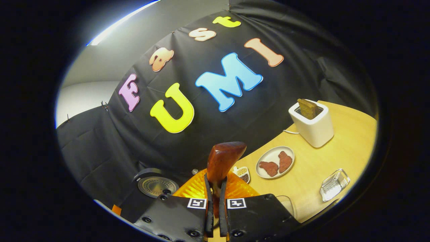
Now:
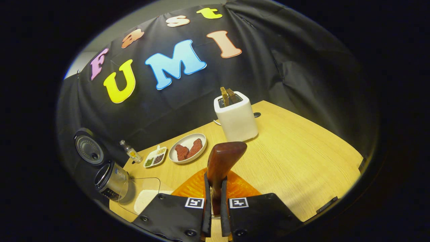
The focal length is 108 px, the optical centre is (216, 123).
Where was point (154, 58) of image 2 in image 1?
[205, 79]
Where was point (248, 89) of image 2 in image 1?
[302, 93]
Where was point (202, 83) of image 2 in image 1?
[264, 96]
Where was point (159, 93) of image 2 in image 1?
[223, 115]
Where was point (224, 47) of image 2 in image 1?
[267, 56]
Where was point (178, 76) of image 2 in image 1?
[239, 93]
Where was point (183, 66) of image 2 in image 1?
[241, 82]
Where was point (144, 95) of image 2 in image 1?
[206, 120]
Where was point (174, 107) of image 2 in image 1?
[243, 125]
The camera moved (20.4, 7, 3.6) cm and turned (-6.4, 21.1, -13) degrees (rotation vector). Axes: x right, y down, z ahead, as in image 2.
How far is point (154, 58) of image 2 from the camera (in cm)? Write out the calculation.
In image 1: (205, 79)
Lens distortion: too large to triangulate
Depth by eye ≈ 51.4 cm
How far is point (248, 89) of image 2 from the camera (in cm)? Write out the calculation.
In image 1: (302, 93)
Lens distortion: too large to triangulate
Depth by eye ≈ 70.3 cm
